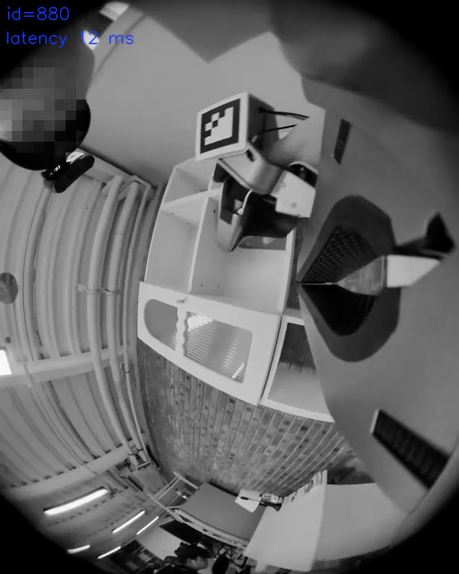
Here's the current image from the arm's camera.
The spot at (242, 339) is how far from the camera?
Maybe 37.2 cm.
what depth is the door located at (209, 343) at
The depth is 42.6 cm.
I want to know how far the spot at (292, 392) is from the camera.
36.1 cm or so.
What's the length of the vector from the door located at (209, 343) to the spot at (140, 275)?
I'd say 115.8 cm.
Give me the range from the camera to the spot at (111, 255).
Close to 93.2 cm.
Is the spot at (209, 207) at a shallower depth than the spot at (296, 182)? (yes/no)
no
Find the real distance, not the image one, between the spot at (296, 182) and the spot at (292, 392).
It comes to 54.4 cm.
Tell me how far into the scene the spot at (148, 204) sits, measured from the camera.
About 119.1 cm from the camera.
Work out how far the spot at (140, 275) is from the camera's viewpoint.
About 119.5 cm from the camera.
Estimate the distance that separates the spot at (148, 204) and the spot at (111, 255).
It comes to 67.6 cm.
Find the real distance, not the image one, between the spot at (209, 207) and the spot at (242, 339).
Close to 49.4 cm.
